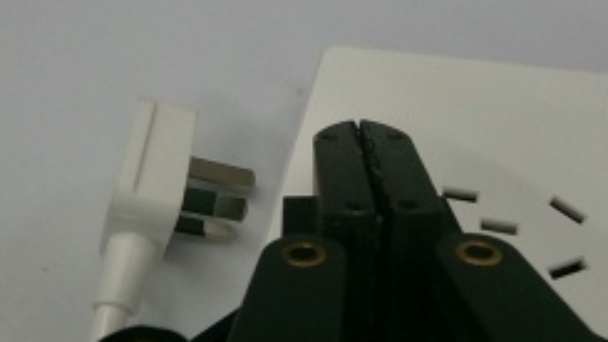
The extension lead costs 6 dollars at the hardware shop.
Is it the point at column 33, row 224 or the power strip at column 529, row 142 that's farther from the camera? The point at column 33, row 224.
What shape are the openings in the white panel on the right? They are narrow, rectangular slots.
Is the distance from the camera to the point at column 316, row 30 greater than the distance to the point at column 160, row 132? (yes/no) Yes.
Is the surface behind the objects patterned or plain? It looks plain, without any obvious pattern.
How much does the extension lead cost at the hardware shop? It costs 6 dollars.
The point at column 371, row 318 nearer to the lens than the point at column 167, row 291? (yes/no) Yes.
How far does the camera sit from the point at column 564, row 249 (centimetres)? 11.5 centimeters.
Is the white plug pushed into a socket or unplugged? The white plug is unplugged, with its prongs exposed.
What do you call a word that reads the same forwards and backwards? A palindrome
